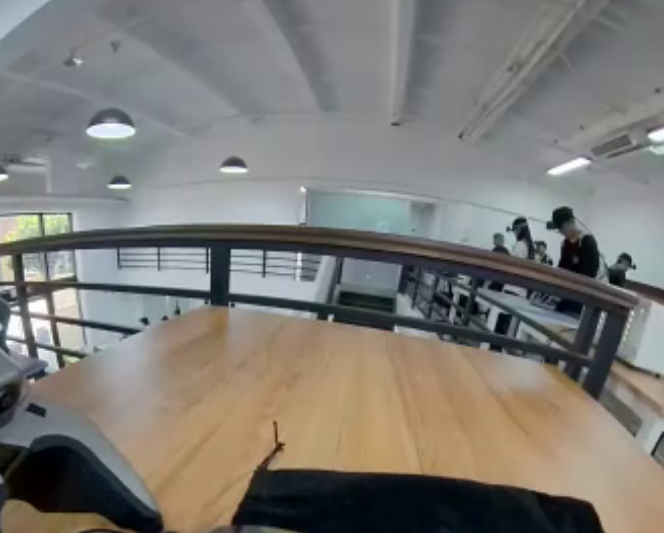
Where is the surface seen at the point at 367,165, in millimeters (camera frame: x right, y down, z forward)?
(717, -1973, 6357)

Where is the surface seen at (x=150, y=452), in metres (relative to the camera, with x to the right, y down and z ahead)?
(-0.166, 0.168, 0.212)

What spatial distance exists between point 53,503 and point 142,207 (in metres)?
7.735

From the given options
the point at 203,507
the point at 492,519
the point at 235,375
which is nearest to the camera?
the point at 203,507

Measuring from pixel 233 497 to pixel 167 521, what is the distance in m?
0.059

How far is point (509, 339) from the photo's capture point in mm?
875

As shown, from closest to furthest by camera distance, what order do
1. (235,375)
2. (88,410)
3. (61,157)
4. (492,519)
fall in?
1. (492,519)
2. (88,410)
3. (235,375)
4. (61,157)

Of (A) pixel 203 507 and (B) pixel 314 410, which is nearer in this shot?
(A) pixel 203 507

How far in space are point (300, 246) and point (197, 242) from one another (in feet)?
1.130

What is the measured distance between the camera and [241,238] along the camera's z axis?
3.056ft

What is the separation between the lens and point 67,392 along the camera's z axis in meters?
0.278

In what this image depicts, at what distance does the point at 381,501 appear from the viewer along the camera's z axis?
193mm

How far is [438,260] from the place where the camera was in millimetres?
874

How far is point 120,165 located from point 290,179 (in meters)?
3.791

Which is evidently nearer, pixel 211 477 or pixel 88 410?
pixel 211 477

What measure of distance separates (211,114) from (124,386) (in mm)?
6297

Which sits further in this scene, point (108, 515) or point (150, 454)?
point (150, 454)

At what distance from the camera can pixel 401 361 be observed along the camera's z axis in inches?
22.72

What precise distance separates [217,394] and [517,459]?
0.386m

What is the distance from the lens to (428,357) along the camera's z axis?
2.064ft

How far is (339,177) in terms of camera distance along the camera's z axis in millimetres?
6449

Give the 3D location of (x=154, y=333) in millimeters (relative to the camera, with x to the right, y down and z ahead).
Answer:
(-362, 122, 549)

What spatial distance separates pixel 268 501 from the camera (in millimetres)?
176
